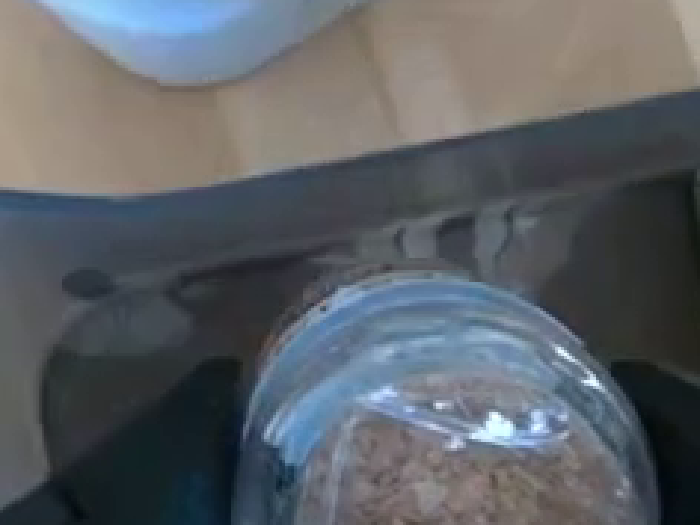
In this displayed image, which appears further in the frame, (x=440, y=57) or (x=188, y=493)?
(x=440, y=57)

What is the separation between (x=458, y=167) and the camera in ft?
0.60

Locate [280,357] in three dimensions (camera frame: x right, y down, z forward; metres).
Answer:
(-0.007, 0.009, 0.092)

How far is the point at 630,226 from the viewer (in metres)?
0.19

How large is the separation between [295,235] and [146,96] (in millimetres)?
39

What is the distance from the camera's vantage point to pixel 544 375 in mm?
86

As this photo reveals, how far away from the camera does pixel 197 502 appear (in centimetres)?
8.0

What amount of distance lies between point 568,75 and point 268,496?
131 mm

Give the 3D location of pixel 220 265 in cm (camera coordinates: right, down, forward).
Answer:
(-2.4, 0.0, 18.1)

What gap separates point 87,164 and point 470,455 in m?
0.12

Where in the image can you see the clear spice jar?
(437, 511)

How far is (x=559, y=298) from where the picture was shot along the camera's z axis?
0.18m

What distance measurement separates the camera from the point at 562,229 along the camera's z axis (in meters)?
0.18

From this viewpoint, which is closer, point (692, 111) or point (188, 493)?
point (188, 493)

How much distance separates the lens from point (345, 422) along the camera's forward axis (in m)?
0.08

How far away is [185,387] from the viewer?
9.7 cm

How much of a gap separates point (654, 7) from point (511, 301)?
4.74 inches

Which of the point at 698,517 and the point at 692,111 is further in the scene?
the point at 692,111
